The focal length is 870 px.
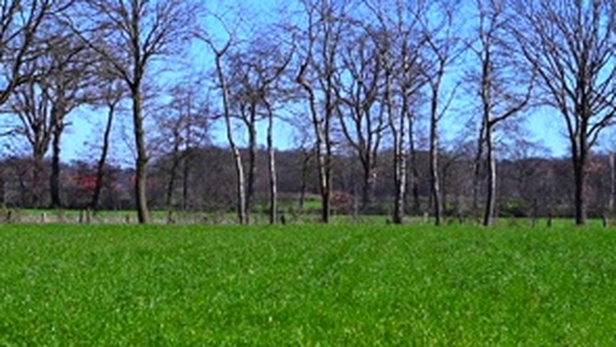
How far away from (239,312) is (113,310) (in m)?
2.21

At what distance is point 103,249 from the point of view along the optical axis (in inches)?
1109

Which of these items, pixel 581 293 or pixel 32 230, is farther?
pixel 32 230

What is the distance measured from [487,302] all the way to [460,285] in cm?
258

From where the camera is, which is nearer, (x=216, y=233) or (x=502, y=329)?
(x=502, y=329)

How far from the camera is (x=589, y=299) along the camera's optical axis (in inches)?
711

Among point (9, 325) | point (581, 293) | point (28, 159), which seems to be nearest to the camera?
point (9, 325)

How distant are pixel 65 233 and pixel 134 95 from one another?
17.5 m

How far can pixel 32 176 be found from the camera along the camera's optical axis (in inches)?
2954

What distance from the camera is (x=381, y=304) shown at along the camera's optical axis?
16.8 m

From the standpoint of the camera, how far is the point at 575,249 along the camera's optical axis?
31.2 m

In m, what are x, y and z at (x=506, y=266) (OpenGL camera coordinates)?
(5.46, -2.57, -24.26)

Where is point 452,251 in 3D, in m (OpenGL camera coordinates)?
(4.80, -2.63, -29.31)

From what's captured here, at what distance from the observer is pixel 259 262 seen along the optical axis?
2467 centimetres

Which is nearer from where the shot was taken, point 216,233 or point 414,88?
point 216,233

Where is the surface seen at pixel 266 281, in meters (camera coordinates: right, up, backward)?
(-0.98, -2.50, -20.08)

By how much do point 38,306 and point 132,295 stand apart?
230 cm

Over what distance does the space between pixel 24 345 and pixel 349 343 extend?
4.71m

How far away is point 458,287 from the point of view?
1945 centimetres

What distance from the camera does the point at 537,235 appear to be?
1601 inches

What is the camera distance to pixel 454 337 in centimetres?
1349

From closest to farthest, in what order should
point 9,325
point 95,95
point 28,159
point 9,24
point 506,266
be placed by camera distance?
1. point 9,325
2. point 506,266
3. point 9,24
4. point 95,95
5. point 28,159

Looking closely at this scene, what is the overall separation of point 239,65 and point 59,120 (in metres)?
19.5
